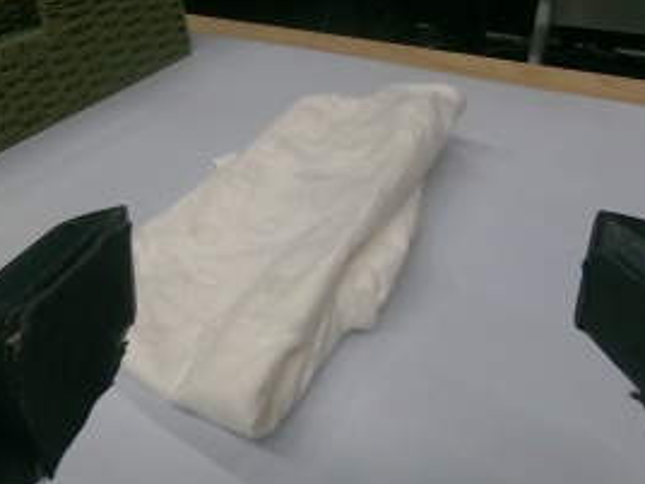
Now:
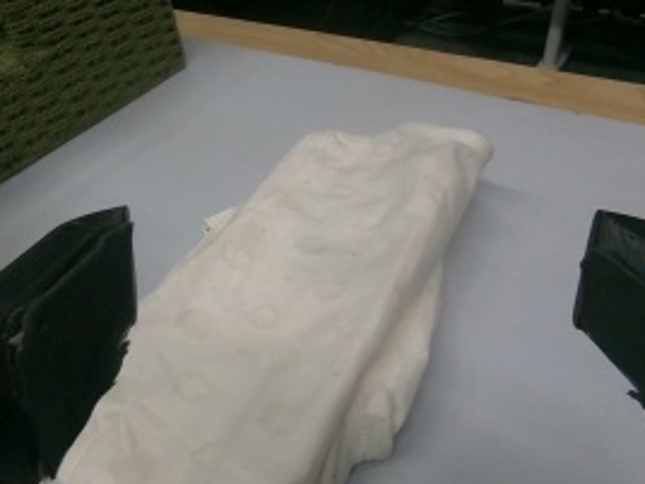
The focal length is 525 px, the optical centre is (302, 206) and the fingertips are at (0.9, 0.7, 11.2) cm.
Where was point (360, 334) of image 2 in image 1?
[350, 225]
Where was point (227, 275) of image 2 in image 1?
[233, 199]
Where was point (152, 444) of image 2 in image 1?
[169, 316]
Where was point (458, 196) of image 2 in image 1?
[435, 135]
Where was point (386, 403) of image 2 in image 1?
[371, 280]
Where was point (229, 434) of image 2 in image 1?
[237, 305]
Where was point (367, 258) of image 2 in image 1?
[356, 179]
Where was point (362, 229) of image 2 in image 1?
[352, 161]
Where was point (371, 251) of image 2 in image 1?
[360, 174]
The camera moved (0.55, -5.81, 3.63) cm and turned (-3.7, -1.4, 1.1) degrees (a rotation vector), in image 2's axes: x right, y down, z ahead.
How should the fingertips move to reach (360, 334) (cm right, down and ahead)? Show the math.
Same point in image 1: (350, 225)
Lens distortion: small
With the camera's turn undone = (350, 225) rotated by (3.7, 1.4, -1.1) degrees = (363, 190)
Parallax in y = 190 - 334 = -144 px
Pixels from centre = 190 - 206 = -16 px
Depth = (focal length * move down - pixels from centre * move ahead) / parallax = (525 * (-5.81) - (-16) * 3.63) / (-144) = (-3050.25 - (-58.08)) / (-144) = -2992.17 / (-144) = 20.8 cm
Right of the camera = (x - centre x) * depth / focal length = (360 - 302) * 20.8 / 525 = 2.3 cm
Down from the camera = (y - centre y) * depth / focal length = (334 - 206) * 20.8 / 525 = 5.1 cm
From the fingertips = (right, down, depth) - fingertips = (2.3, 5.1, 20.8) - (0.9, 0.7, 11.2) = (1.4, 4.4, 9.6) cm
If I closed now, would that point be between the fingertips? no
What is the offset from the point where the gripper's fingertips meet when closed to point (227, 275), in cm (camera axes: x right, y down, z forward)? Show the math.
Same point in image 1: (233, 199)
Lens distortion: small
With the camera's turn undone = (233, 199) rotated by (3.7, 1.4, -1.1) degrees = (245, 166)
Parallax in y = 166 - 275 = -109 px
Pixels from centre = 166 - 206 = -40 px
Depth = (focal length * move down - pixels from centre * move ahead) / parallax = (525 * (-5.81) - (-40) * 3.63) / (-109) = (-3050.25 - (-145.2)) / (-109) = -2905.05 / (-109) = 26.7 cm
Right of the camera = (x - centre x) * depth / focal length = (227 - 302) * 26.7 / 525 = -3.8 cm
Down from the camera = (y - centre y) * depth / focal length = (275 - 206) * 26.7 / 525 = 3.5 cm
From the fingertips = (right, down, depth) - fingertips = (-3.8, 3.5, 26.7) - (0.9, 0.7, 11.2) = (-4.7, 2.8, 15.5) cm
If I closed now, would that point be between the fingertips? no
